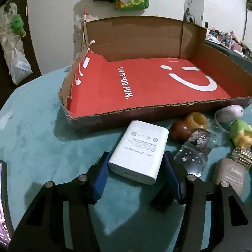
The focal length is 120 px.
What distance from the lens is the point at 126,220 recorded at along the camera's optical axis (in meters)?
0.085

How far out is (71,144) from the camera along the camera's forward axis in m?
0.143

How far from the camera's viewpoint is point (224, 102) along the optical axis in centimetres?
12.9

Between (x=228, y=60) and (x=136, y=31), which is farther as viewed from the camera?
(x=136, y=31)

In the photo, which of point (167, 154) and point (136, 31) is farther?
point (136, 31)

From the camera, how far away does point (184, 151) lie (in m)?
0.108

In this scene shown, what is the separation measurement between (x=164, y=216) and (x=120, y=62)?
0.351 meters

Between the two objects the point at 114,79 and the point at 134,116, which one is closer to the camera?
the point at 134,116

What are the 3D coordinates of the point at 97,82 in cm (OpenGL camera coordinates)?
(-5.3, 7.8, -20.5)

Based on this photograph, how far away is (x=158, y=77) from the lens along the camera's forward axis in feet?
0.764

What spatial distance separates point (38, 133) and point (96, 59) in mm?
221

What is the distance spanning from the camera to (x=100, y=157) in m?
0.130

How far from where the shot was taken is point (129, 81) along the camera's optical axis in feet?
0.754

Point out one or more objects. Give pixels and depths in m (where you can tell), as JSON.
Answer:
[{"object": "teal tabletop", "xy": [31, 135]}, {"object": "white power bank", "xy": [141, 153], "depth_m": 0.105}, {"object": "open cardboard box", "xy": [153, 87], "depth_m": 0.208}]

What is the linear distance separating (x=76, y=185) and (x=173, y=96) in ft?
0.617

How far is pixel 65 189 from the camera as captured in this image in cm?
6.9

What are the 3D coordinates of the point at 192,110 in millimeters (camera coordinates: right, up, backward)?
(84, 20, -136)

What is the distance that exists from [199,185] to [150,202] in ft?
0.180
